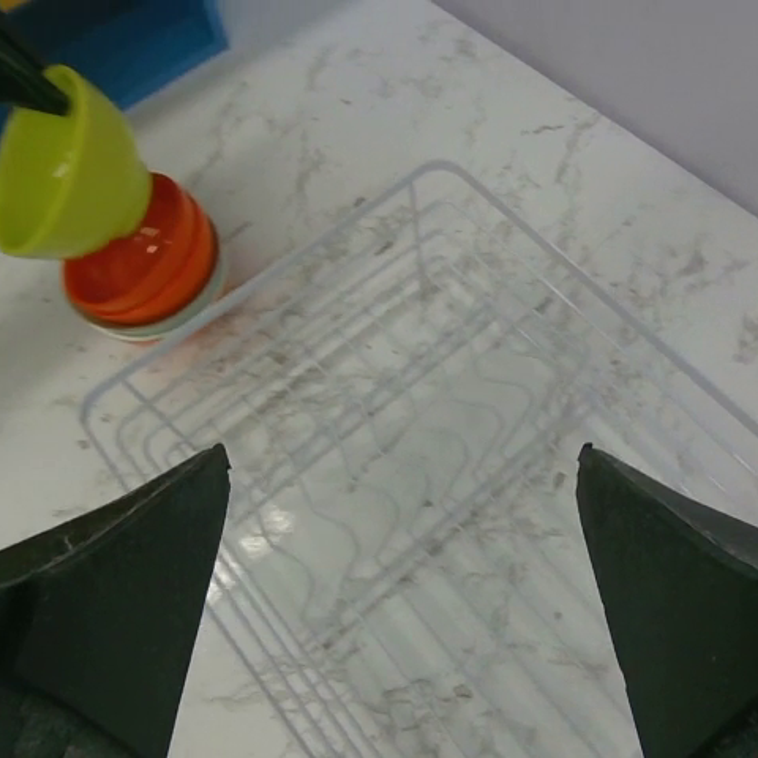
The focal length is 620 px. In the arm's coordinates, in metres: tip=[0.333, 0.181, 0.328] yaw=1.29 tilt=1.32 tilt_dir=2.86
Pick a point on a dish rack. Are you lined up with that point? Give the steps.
Dish rack: at (403, 387)
Spot straight below the gripper: (413, 609)
Error right in the picture ≈ -0.006 m
Error up in the picture ≈ 0.168 m
Picture right, in the arm's axes = (cos(yaw), sin(yaw)) = (cos(1.29), sin(1.29)) = (0.277, 0.961)
Picture up, in the arm's axes = (-sin(yaw), cos(yaw)) = (-0.961, 0.277)
Move = error right * picture right + error up * picture up = -0.006 * (0.277, 0.961) + 0.168 * (-0.961, 0.277) = (-0.163, 0.041) m
Goal = tip + move = (0.333, 0.181) + (-0.163, 0.041) = (0.170, 0.222) m
Length of the move = sqrt((-0.163)^2 + 0.041^2) = 0.168 m
Lined up (within 0.02 m)? 0.168 >= 0.02, so no
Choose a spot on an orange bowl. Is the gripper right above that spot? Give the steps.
Orange bowl: at (119, 277)
Spot straight below the gripper: (413, 609)
Error right in the picture ≈ -0.196 m
Error up in the picture ≈ 0.203 m
Picture right, in the arm's axes = (cos(yaw), sin(yaw)) = (cos(1.29), sin(1.29)) = (0.277, 0.961)
Picture up, in the arm's axes = (-sin(yaw), cos(yaw)) = (-0.961, 0.277)
Move = error right * picture right + error up * picture up = -0.196 * (0.277, 0.961) + 0.203 * (-0.961, 0.277) = (-0.249, -0.132) m
Goal = tip + move = (0.333, 0.181) + (-0.249, -0.132) = (0.084, 0.049) m
Length of the move = sqrt((-0.249)^2 + (-0.132)^2) = 0.282 m
Lined up (within 0.02 m)? 0.282 >= 0.02, so no
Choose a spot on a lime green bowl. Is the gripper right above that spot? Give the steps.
Lime green bowl: at (70, 177)
Spot straight below the gripper: (413, 609)
Error right in the picture ≈ -0.175 m
Error up in the picture ≈ 0.191 m
Picture right, in the arm's axes = (cos(yaw), sin(yaw)) = (cos(1.29), sin(1.29)) = (0.277, 0.961)
Picture up, in the arm's axes = (-sin(yaw), cos(yaw)) = (-0.961, 0.277)
Move = error right * picture right + error up * picture up = -0.175 * (0.277, 0.961) + 0.191 * (-0.961, 0.277) = (-0.232, -0.115) m
Goal = tip + move = (0.333, 0.181) + (-0.232, -0.115) = (0.101, 0.066) m
Length of the move = sqrt((-0.232)^2 + (-0.115)^2) = 0.259 m
Lined up (within 0.02 m)? 0.259 >= 0.02, so no
